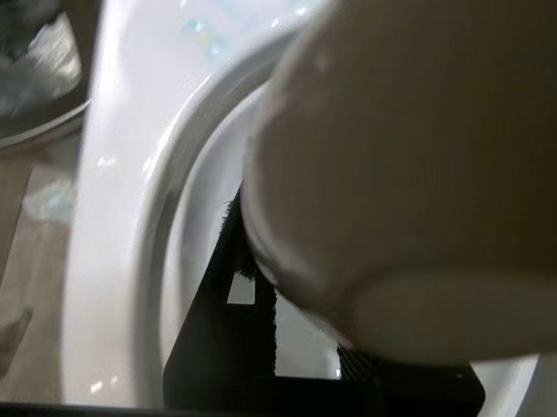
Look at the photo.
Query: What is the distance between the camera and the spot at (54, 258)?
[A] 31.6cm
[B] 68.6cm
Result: B
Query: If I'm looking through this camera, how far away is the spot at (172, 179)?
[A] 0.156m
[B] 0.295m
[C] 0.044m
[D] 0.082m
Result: B
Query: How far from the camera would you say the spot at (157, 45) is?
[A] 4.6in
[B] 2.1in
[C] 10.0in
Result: C
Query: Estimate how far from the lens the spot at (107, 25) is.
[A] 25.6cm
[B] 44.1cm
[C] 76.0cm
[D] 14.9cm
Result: A
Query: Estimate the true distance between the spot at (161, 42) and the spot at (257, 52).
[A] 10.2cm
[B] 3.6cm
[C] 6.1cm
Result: C
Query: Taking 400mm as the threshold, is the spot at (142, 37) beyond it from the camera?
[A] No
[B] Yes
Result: A
